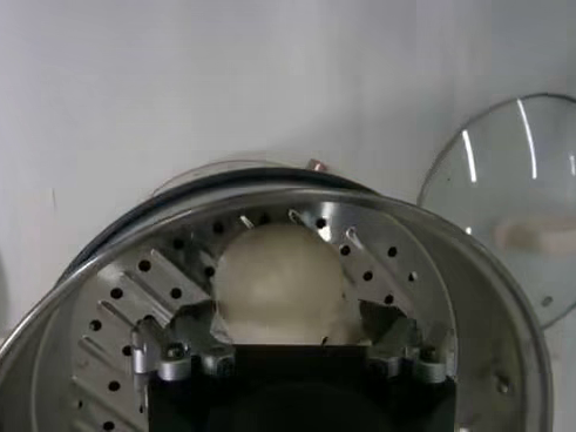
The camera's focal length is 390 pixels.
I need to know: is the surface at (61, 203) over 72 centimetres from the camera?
no
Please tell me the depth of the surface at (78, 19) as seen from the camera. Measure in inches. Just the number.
12.4
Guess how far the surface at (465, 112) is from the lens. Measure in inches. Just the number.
16.7
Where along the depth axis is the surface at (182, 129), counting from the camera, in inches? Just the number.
13.9
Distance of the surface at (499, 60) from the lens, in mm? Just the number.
424
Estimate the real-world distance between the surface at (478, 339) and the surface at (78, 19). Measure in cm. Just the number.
38.8
